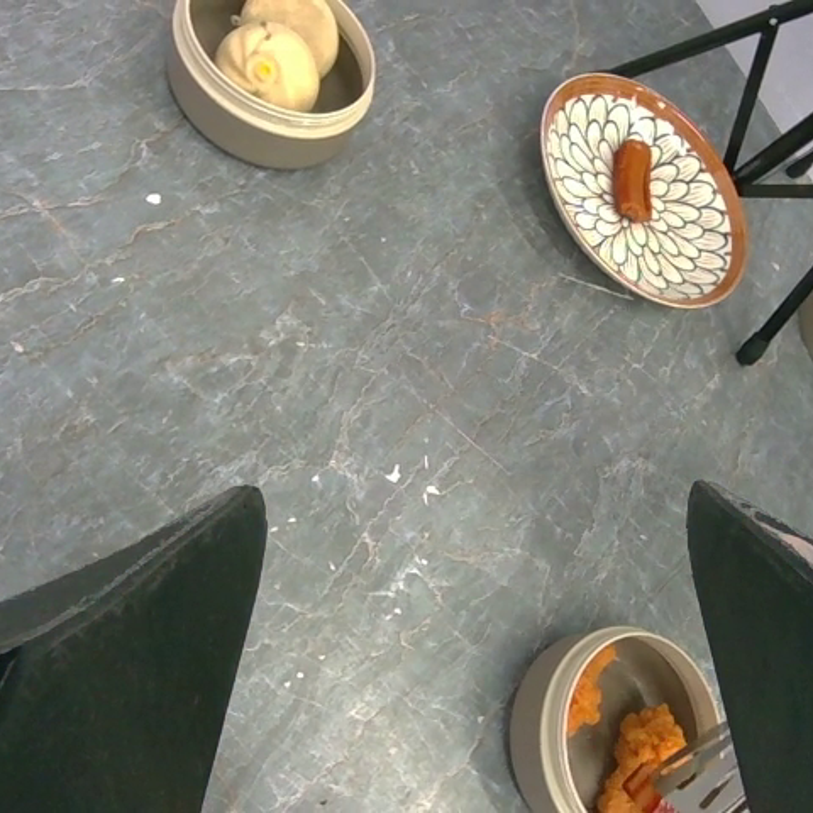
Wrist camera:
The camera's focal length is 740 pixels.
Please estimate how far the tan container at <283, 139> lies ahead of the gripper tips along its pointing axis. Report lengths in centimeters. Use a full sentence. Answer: Measured along the approach axis, the fingertips are short of the tan container at <283, 139> by 30.2 centimeters.
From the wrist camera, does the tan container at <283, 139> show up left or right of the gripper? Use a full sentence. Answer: Relative to my fingers, the tan container at <283, 139> is on my left.
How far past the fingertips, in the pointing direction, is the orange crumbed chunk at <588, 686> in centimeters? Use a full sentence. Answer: Measured along the approach axis, the fingertips are short of the orange crumbed chunk at <588, 686> by 5.4 centimeters.
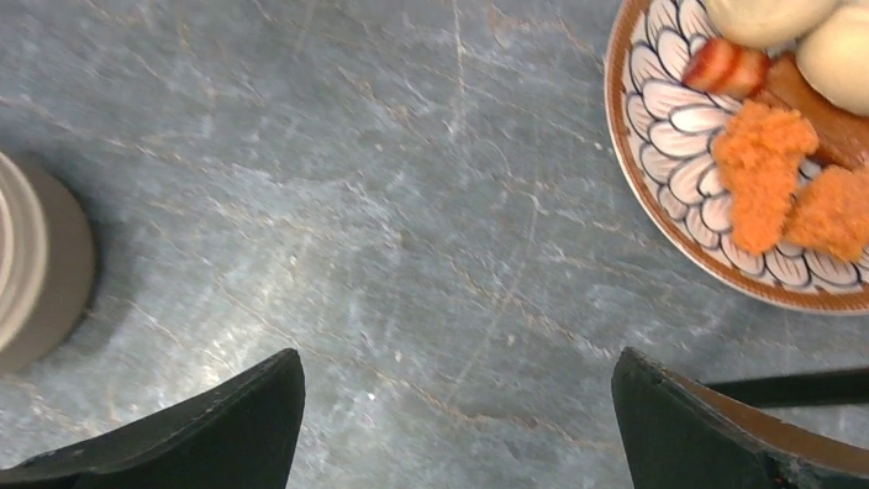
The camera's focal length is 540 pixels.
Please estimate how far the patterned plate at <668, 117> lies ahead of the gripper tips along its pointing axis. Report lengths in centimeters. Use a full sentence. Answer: Measured along the approach axis, the fingertips are short of the patterned plate at <668, 117> by 16.1 centimeters.
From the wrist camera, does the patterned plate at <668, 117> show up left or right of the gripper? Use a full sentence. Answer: Relative to my fingers, the patterned plate at <668, 117> is on my right.
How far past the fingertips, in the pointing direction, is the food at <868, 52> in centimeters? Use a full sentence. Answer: Measured along the approach axis, the fingertips are short of the food at <868, 52> by 14.9 centimeters.
